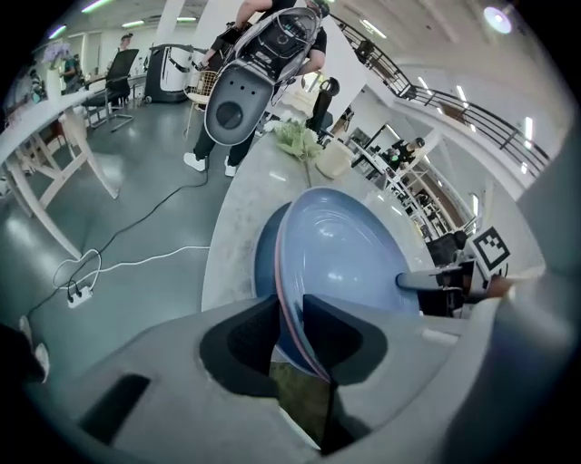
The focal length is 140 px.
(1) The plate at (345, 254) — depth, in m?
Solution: 0.171 meters
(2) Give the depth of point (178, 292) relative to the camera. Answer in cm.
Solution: 61.4 centimeters
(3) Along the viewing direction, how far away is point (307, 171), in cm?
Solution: 34.4 centimeters
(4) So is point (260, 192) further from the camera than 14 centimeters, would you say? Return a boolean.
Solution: true
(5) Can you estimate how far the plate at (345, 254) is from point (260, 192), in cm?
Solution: 16.7 centimeters
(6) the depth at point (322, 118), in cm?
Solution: 103.4 centimeters
